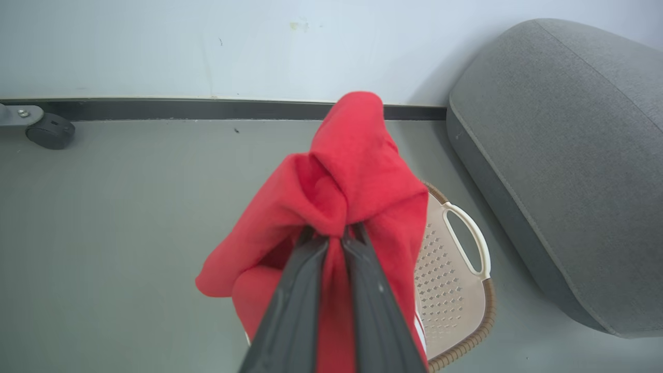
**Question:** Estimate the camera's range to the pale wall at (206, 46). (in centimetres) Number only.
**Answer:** 40.6

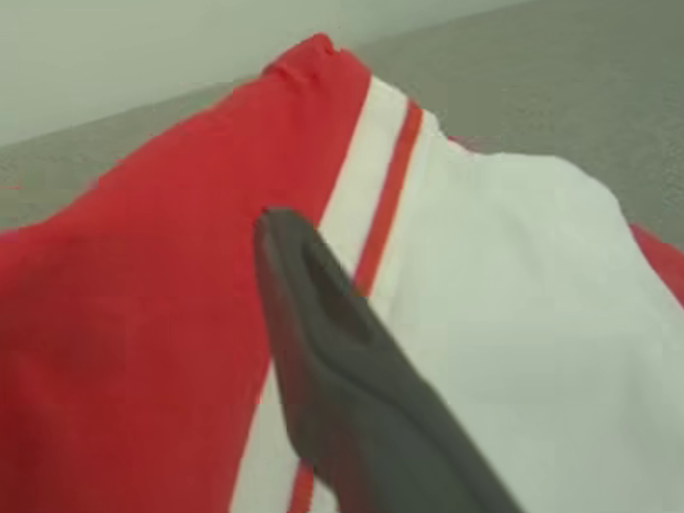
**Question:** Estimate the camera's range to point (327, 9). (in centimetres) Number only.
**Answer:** 55.9

